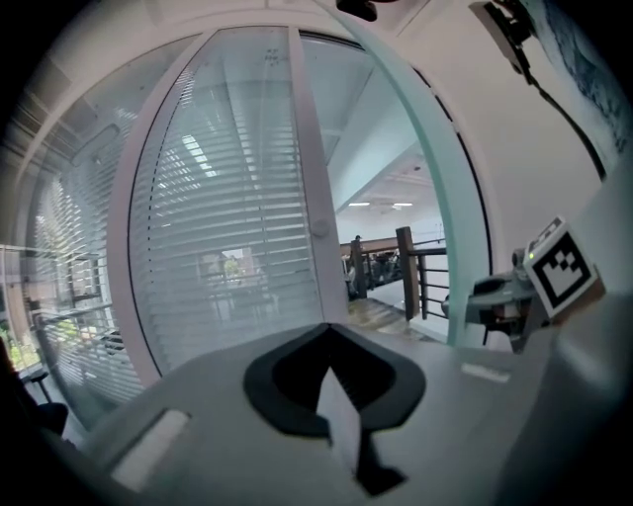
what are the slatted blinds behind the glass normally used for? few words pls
blocking light and giving privacy

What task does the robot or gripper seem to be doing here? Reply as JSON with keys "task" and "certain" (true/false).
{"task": "possibly going through or operating a doorway", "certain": false}

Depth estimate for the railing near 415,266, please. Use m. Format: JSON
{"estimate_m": 1.57}

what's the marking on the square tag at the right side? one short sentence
It has a black and white blocky pattern like a fiducial marker.

